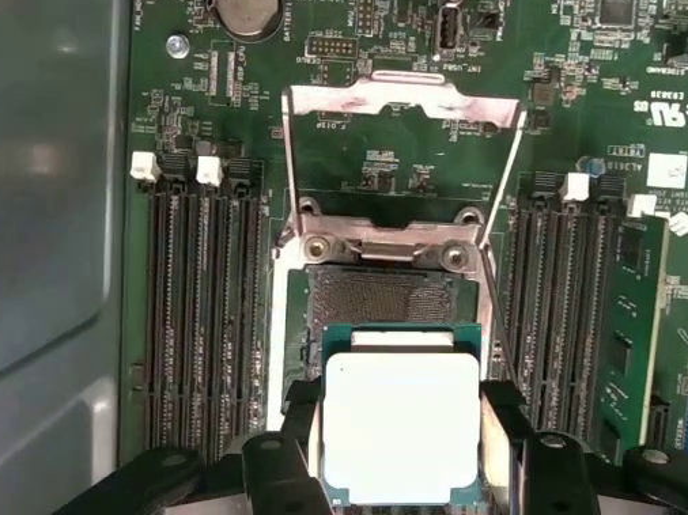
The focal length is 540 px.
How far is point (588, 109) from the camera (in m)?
0.19
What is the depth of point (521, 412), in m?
0.13
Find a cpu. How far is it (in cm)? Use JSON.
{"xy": [400, 423], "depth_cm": 14.3}
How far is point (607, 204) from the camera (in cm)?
17.2
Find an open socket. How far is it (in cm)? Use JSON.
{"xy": [380, 300], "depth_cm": 18.4}
